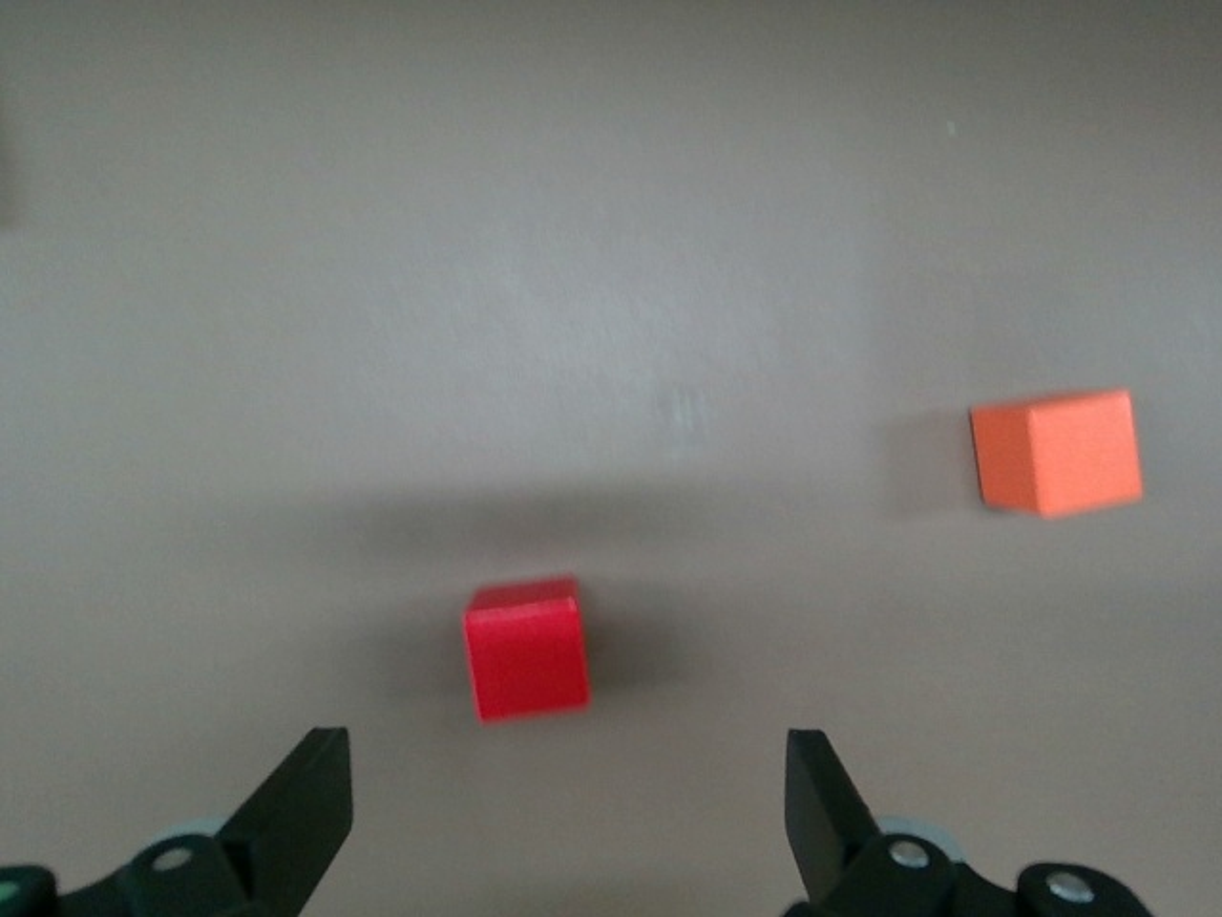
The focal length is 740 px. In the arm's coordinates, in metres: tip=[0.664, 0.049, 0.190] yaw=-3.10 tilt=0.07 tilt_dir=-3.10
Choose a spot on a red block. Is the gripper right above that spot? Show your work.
Red block: at (520, 625)
Going straight down, the gripper lands at: (568, 558)
Error right in the image ≈ -0.022 m
Error up in the image ≈ -0.019 m
Image right, in the arm's axes = (cos(yaw), sin(yaw)) = (cos(-3.10), sin(-3.10)) = (-0.999, -0.042)
Image up, in the arm's axes = (-sin(yaw), cos(yaw)) = (0.042, -0.999)
Move = error right × image right + error up × image up = -0.022 × (-0.999, -0.042) + (-0.019) × (0.042, -0.999) = (0.021, 0.020) m
Goal = tip + move = (0.664, 0.049) + (0.021, 0.020) = (0.685, 0.069) m
Distance to move = √(0.021² + 0.020²) = 0.029 m
Lined up (within 0.02 m)? 0.029 ≥ 0.02, so no
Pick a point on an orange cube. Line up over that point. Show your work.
Orange cube: at (1054, 457)
Going straight down, the gripper lands at: (568, 558)
Error right in the image ≈ 0.218 m
Error up in the image ≈ 0.047 m
Image right, in the arm's axes = (cos(yaw), sin(yaw)) = (cos(-3.10), sin(-3.10)) = (-0.999, -0.042)
Image up, in the arm's axes = (-sin(yaw), cos(yaw)) = (0.042, -0.999)
Move = error right × image right + error up × image up = 0.218 × (-0.999, -0.042) + 0.047 × (0.042, -0.999) = (-0.216, -0.056) m
Goal = tip + move = (0.664, 0.049) + (-0.216, -0.056) = (0.448, -0.007) m
Distance to move = √((-0.216)² + (-0.056)²) = 0.223 m
Lined up to begin with (within 0.02 m)? 0.223 ≥ 0.02, so no
